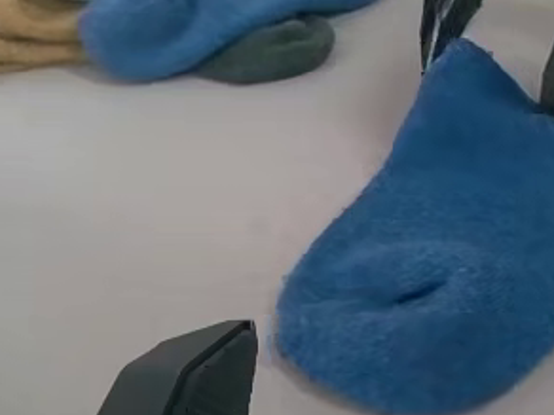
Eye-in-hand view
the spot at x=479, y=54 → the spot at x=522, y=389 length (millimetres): 134
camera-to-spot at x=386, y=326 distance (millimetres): 176
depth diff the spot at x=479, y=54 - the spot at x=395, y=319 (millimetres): 82
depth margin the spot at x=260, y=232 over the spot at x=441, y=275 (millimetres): 48
